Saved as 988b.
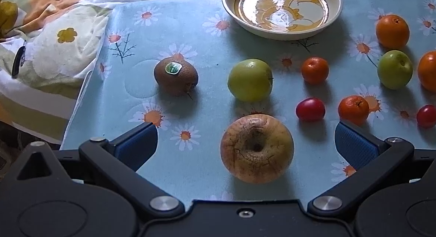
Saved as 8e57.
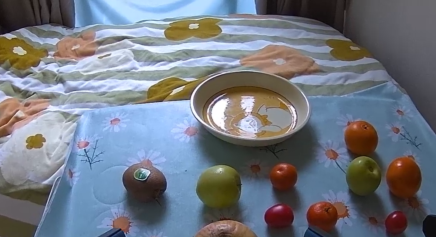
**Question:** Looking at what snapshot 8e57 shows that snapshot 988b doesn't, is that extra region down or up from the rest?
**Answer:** Up.

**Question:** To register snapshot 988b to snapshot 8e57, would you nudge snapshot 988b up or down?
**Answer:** Down.

